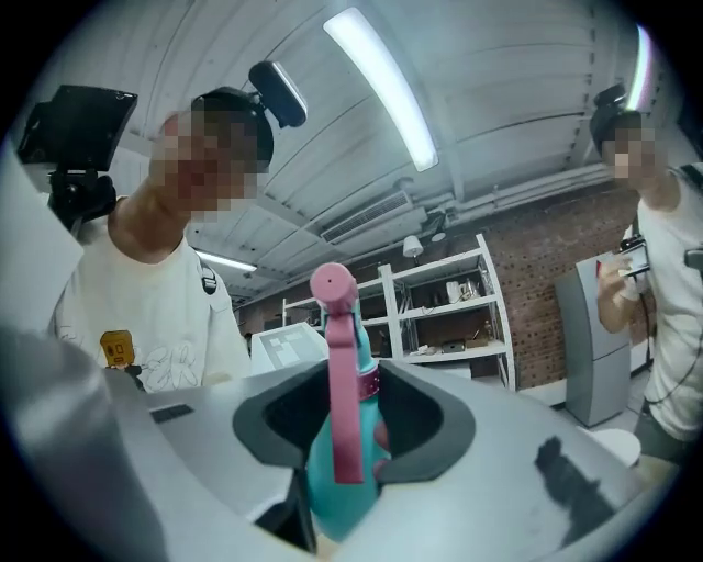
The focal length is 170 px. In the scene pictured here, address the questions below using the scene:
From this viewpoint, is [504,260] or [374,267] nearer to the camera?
[504,260]

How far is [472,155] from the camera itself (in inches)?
54.55

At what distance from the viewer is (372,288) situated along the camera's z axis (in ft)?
7.028

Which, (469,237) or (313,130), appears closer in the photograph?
(313,130)

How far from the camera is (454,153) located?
4.017 ft

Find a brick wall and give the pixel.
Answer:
(549, 247)

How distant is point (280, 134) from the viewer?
115.7 centimetres

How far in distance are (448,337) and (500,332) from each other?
63.4 centimetres

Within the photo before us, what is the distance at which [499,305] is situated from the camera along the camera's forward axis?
1133mm

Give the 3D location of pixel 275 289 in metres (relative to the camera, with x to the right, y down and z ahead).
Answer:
(-2.285, 0.260, 4.490)

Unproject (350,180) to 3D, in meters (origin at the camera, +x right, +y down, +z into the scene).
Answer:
(-0.048, -1.189, 1.809)

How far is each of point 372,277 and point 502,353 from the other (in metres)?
2.106

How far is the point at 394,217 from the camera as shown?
203.8 cm

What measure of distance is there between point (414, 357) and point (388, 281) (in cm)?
84.1

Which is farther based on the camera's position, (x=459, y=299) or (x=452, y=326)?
(x=452, y=326)

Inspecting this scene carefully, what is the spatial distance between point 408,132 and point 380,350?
2022 mm

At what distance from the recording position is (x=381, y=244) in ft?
8.592

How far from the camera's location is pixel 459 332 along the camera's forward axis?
72.59 inches
